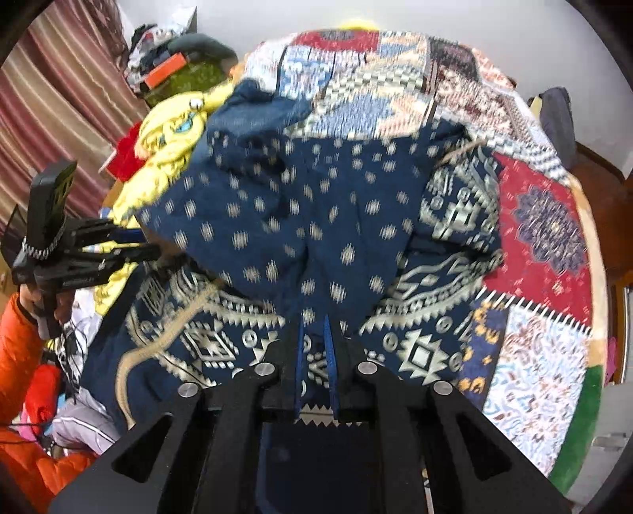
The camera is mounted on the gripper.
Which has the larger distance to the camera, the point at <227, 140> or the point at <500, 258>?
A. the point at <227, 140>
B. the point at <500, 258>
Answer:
A. the point at <227, 140>
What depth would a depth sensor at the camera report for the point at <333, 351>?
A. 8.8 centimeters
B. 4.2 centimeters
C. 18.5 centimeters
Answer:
A. 8.8 centimeters
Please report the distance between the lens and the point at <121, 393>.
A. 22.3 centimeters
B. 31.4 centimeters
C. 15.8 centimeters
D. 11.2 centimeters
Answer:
D. 11.2 centimeters
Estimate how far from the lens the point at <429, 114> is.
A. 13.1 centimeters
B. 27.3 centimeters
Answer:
B. 27.3 centimeters
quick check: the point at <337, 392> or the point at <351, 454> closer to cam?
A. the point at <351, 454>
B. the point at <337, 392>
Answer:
B. the point at <337, 392>
